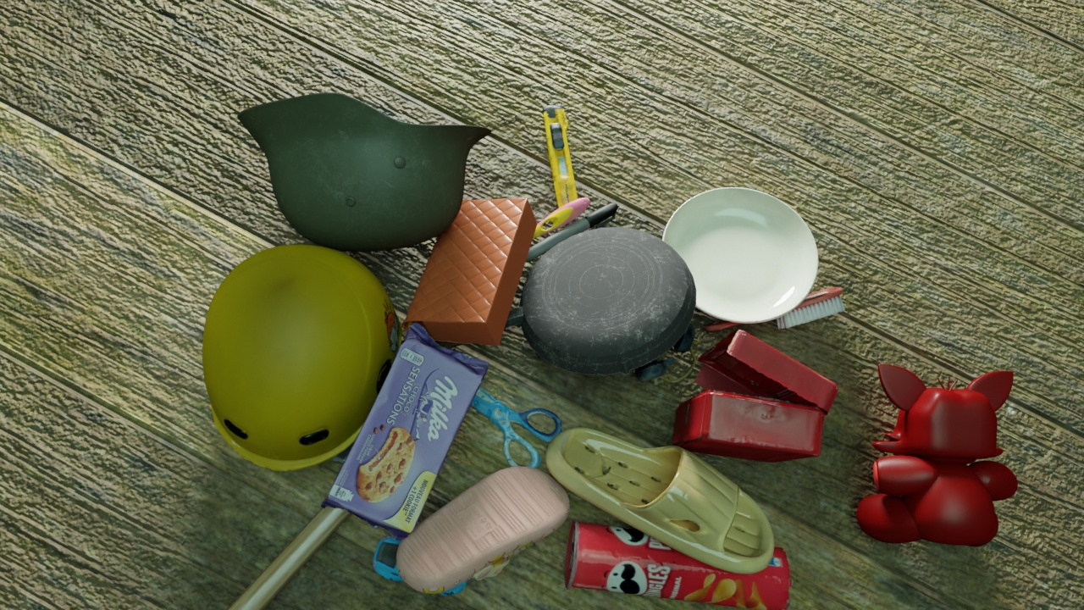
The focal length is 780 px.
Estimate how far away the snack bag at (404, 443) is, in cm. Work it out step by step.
Opposite edges: (451, 350), (366, 521)
Actual size across the view ≈ 19.9 cm
Apparent size = √((451 − 366)² + (521 − 350)²) = 191 px
Depth = focal length × actual size ÷ apparent size = 780 × 19.9 ÷ 191 = 81.3 cm
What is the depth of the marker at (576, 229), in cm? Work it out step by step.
Opposite edges: (527, 256), (618, 206)
Actual size across the view ≈ 12.6 cm
Apparent size = √((618 − 527)² + (256 − 206)²) = 104 px
Depth = focal length × actual size ÷ apparent size = 780 × 12.6 ÷ 104 = 94.5 cm
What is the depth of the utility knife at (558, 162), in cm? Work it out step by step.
Opposite edges: (552, 105), (566, 204)
Actual size across the view ≈ 12.4 cm
Apparent size = √((566 − 552)² + (204 − 105)²) = 100 px
Depth = focal length × actual size ÷ apparent size = 780 × 12.4 ÷ 100 = 96.7 cm
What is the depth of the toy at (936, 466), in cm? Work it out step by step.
Opposite edges: (899, 366), (899, 542)
Actual size across the view ≈ 19.4 cm
Apparent size = 542 − 366 = 176 px
Depth = focal length × actual size ÷ apparent size = 780 × 19.4 ÷ 176 = 86.0 cm
